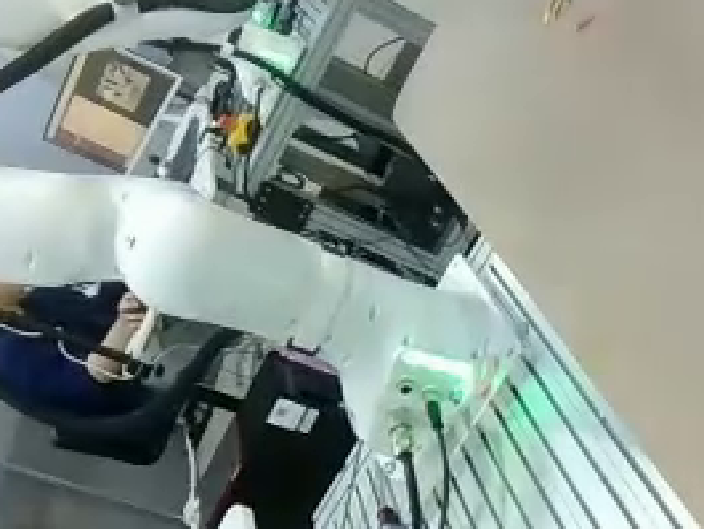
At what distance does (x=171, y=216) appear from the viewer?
893 millimetres

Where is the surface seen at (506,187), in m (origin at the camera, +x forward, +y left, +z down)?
(0.794, -0.128, -0.065)

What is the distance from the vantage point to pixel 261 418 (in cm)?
246.4

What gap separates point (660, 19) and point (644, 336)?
0.844 feet

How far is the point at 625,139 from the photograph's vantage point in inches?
25.74

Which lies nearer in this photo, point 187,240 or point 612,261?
point 612,261

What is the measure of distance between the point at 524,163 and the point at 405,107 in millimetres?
340

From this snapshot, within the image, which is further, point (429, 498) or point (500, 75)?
point (429, 498)

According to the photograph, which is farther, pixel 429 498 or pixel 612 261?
pixel 429 498

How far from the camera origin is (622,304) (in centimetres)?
58.8

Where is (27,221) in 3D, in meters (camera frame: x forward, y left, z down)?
(0.879, 0.307, -0.044)

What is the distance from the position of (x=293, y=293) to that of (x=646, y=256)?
0.436m

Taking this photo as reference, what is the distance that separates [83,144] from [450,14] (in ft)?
8.796

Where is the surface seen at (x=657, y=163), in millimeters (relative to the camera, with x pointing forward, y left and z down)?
(609, -200, -69)

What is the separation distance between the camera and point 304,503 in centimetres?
249.1

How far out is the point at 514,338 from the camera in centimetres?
96.1

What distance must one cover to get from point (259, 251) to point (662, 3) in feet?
1.471

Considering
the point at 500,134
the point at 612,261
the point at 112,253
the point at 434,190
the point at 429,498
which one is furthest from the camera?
the point at 434,190

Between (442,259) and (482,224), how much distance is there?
1.842 meters

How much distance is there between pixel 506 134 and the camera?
83.4 centimetres

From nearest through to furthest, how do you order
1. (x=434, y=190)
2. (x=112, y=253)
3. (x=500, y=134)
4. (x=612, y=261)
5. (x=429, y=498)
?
(x=612, y=261) < (x=500, y=134) < (x=112, y=253) < (x=429, y=498) < (x=434, y=190)

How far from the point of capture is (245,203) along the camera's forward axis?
2.533m

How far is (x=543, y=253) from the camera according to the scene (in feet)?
2.299
